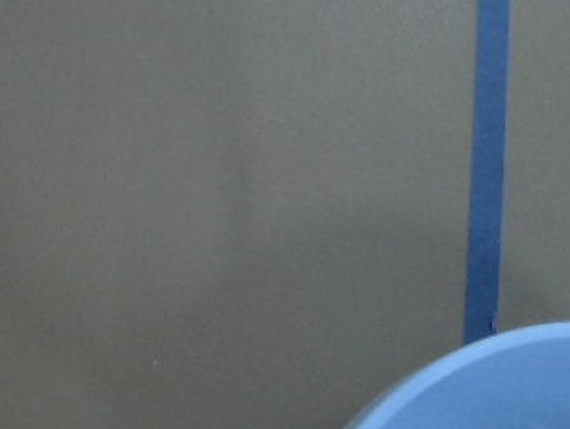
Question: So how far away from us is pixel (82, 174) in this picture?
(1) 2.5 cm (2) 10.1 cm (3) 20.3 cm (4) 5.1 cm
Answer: (3) 20.3 cm

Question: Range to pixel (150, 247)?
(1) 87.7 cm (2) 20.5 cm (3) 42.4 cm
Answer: (2) 20.5 cm

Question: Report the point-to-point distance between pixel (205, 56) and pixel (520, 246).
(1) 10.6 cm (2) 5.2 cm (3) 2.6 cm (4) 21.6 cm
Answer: (1) 10.6 cm

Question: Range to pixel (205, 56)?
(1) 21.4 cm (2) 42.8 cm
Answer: (1) 21.4 cm

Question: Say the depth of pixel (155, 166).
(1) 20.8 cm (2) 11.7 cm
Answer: (1) 20.8 cm

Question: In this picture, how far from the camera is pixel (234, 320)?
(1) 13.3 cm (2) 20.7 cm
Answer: (2) 20.7 cm

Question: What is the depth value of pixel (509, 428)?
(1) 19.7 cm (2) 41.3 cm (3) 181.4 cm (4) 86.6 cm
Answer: (1) 19.7 cm

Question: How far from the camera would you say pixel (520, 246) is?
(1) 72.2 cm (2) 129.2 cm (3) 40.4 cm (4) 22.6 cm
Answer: (4) 22.6 cm

